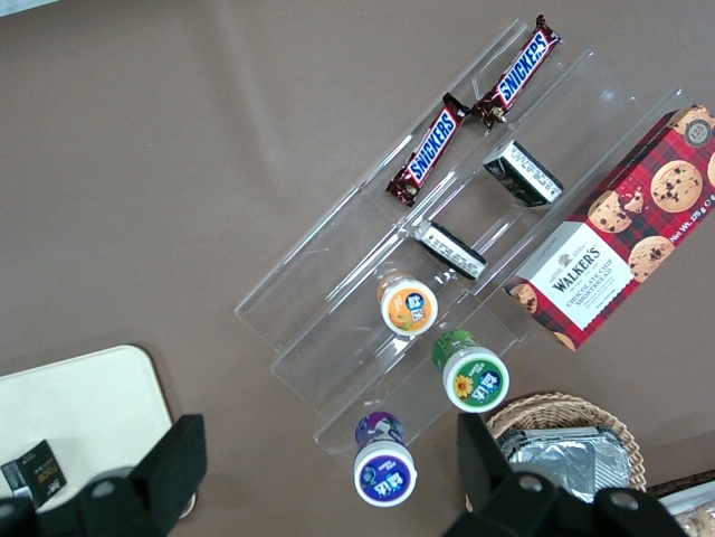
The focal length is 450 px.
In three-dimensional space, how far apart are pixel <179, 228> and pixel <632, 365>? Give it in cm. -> 62
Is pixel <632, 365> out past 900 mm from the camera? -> no
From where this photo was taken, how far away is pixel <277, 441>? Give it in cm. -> 59
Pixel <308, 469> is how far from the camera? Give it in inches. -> 24
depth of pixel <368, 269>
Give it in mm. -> 562
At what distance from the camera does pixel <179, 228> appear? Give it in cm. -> 56
